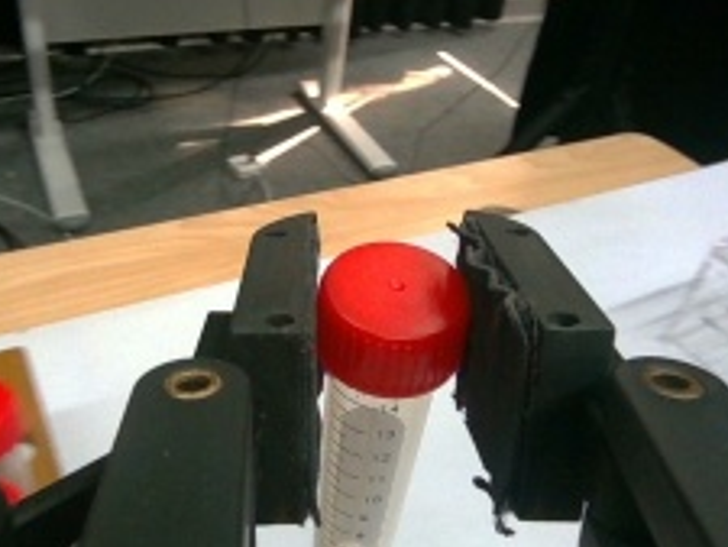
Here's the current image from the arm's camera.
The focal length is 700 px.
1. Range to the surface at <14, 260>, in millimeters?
It's roughly 436 mm from the lens.
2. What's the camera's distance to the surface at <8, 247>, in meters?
1.346 m.
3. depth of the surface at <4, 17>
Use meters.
It's about 1.866 m away.
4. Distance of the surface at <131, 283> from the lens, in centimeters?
Close to 43.5 cm.
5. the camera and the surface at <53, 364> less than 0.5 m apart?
Yep
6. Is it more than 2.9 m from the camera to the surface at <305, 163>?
Nope
